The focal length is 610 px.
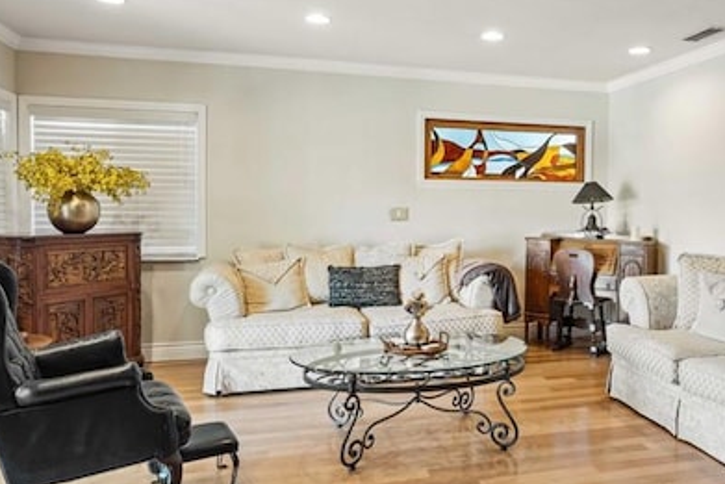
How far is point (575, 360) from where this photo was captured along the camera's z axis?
16.1ft

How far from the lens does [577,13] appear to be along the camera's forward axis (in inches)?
152

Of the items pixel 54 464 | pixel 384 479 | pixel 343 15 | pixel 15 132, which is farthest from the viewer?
pixel 15 132

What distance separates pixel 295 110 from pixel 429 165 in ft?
4.26

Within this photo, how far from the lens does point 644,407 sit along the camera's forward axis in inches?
138

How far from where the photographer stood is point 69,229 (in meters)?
4.41

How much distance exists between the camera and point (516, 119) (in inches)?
228

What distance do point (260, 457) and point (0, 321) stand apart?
1.45 meters

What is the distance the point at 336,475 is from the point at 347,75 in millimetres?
3623

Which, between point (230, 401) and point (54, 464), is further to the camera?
point (230, 401)

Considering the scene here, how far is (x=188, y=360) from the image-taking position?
17.5 ft

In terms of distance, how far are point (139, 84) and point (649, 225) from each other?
456 centimetres

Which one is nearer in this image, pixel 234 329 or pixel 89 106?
pixel 234 329

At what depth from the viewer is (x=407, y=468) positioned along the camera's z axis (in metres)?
3.01

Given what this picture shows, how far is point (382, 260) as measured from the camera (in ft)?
16.9

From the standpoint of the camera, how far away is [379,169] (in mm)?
5590

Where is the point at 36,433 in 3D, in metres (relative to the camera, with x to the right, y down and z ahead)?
(-1.13, 0.67, 2.34)

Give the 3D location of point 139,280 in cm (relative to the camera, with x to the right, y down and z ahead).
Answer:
(-164, 29, 489)

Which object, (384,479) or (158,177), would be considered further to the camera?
(158,177)

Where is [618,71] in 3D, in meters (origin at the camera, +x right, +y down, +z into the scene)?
(2.37, -1.58, 5.35)

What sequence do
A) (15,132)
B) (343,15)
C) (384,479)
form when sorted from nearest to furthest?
(384,479) < (343,15) < (15,132)

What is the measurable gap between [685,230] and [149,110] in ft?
14.9

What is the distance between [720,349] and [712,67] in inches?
96.8
